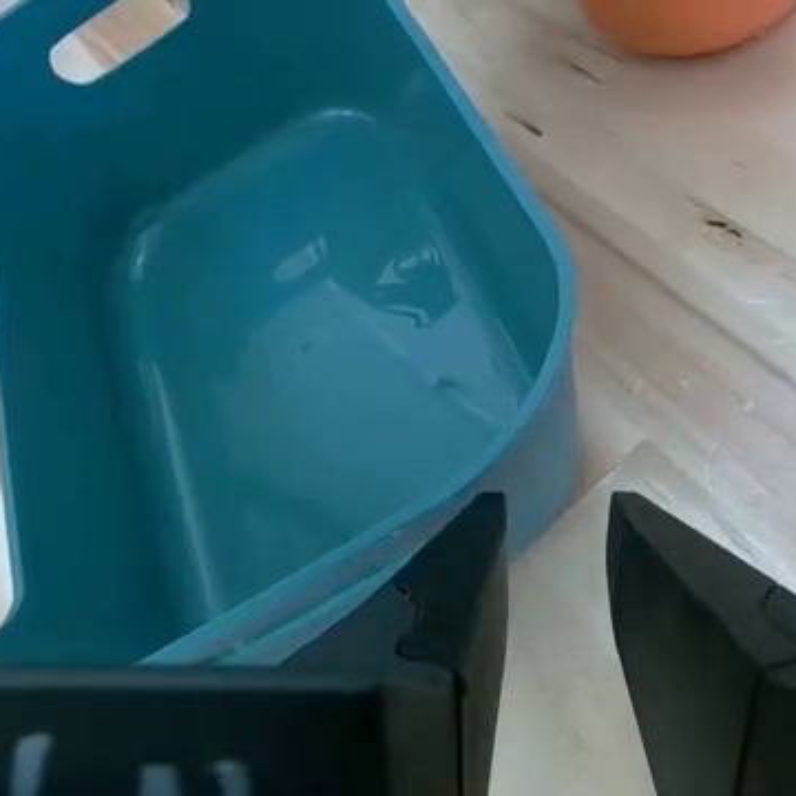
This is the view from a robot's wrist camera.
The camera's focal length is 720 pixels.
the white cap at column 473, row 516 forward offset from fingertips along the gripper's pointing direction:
Not visible.
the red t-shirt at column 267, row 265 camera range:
Red t-shirt not visible.
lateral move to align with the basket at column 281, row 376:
7.6 centimetres left.
